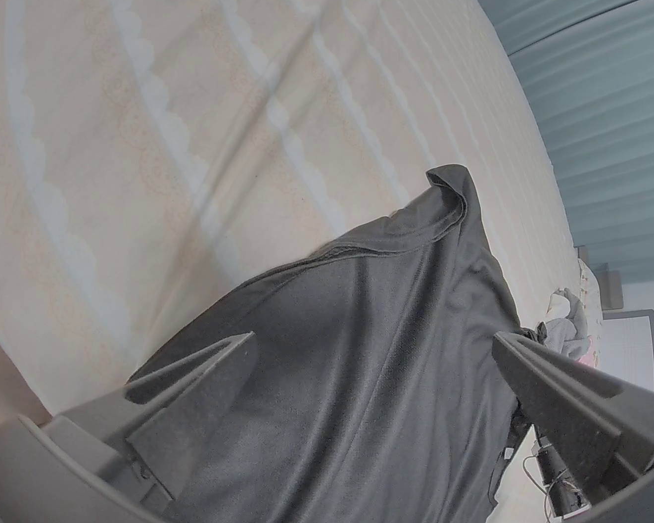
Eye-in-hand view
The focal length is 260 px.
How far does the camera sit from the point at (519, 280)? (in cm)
Roughly 37.7 cm.
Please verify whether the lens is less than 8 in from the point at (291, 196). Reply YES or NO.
YES
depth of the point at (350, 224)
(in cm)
It's roughly 18.6 cm from the lens.
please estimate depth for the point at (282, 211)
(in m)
It's 0.159 m away.
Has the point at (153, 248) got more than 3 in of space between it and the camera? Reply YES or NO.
YES
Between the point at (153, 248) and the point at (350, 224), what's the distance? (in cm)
About 12.6 cm apart.
